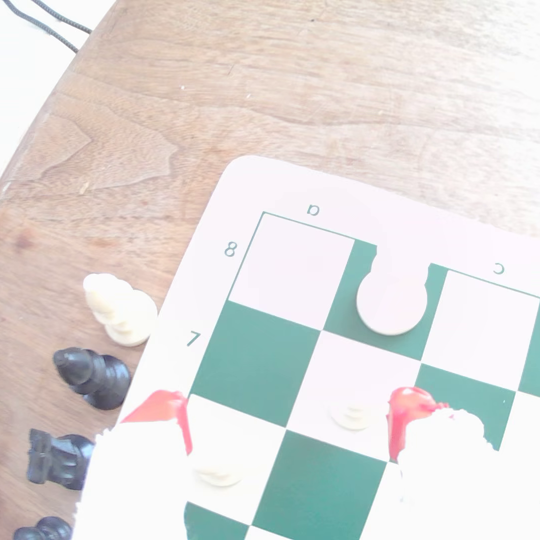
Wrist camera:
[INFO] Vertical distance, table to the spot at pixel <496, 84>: 0.0 in
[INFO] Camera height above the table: 8.6 in
